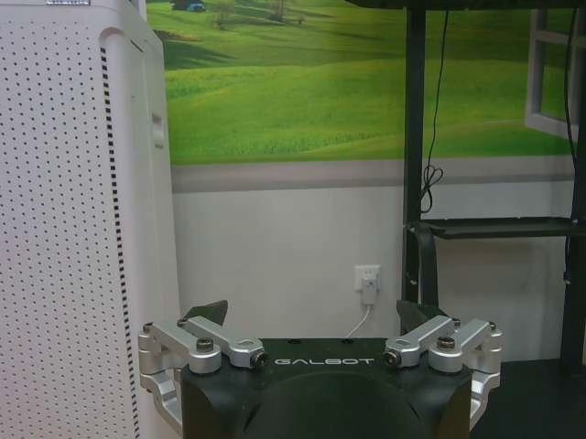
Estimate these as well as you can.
Q1. What's the z-distance of the point at column 269, row 33 from the camera (millimeters)?
A1. 1068mm

Q2. Which lies at the greater depth: the point at column 374, row 298 or the point at column 103, row 54?
A2. The point at column 374, row 298

Q3. Checking: how far is the point at column 504, row 197 from my camera right now (millimeters)?
A3. 1183mm

